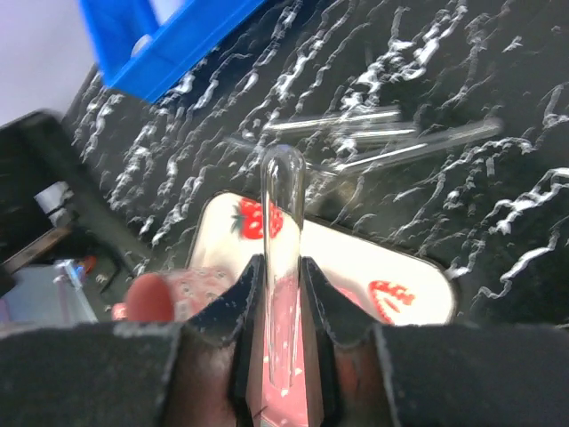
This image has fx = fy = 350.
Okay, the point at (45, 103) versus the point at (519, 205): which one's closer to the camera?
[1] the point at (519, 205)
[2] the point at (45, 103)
[1]

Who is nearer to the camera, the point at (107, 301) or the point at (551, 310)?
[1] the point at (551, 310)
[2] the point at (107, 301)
[1]

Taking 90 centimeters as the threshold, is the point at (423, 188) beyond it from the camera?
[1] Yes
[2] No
[2]

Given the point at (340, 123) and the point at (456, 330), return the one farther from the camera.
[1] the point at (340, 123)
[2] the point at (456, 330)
[1]

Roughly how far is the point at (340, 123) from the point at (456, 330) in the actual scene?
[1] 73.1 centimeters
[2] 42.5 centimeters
[2]

